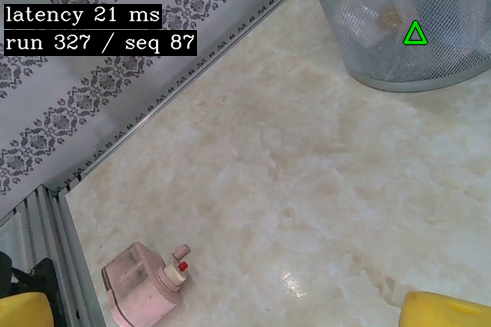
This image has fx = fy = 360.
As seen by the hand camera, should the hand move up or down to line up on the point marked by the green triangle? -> up
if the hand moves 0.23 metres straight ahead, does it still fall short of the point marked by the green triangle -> yep
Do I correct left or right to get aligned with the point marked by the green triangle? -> right
